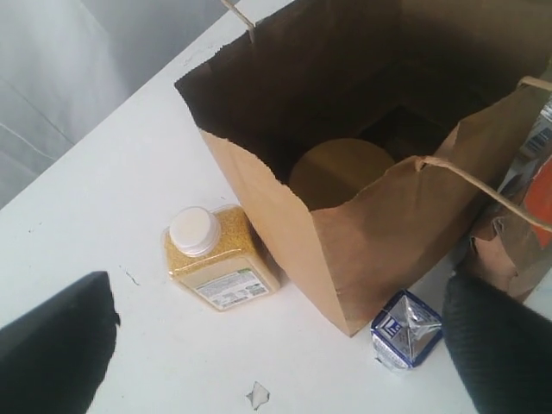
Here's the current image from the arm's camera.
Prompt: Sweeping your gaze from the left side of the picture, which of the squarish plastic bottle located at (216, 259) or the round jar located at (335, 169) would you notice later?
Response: The round jar.

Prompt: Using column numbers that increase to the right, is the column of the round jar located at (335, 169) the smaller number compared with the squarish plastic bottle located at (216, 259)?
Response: No.

